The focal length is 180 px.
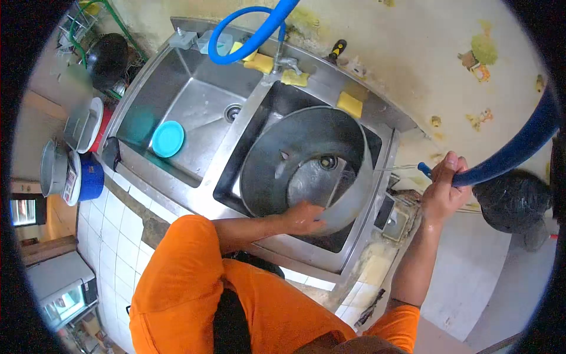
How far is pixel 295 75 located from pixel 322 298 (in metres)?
1.785

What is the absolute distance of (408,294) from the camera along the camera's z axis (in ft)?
0.816

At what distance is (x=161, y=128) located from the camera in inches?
30.89

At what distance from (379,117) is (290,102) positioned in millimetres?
439

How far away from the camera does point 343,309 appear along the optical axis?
4.916ft

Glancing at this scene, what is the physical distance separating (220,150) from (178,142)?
0.415m

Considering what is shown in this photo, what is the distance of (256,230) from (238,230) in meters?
0.041

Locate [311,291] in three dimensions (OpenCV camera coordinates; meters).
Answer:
(0.213, 1.051, 1.450)

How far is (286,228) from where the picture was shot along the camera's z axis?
0.416 meters

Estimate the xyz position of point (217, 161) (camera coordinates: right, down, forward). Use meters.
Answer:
(-0.237, -0.058, 0.564)

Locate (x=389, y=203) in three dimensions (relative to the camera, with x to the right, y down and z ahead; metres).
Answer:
(0.803, 0.194, 1.289)

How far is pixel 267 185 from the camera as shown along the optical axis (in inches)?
31.16

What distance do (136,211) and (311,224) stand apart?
1653mm

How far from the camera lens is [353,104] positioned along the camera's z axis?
0.648 m

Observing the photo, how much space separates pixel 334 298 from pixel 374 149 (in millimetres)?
1552

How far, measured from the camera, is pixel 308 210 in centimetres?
43.2

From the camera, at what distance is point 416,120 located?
57.7 cm

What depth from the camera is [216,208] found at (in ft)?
1.785
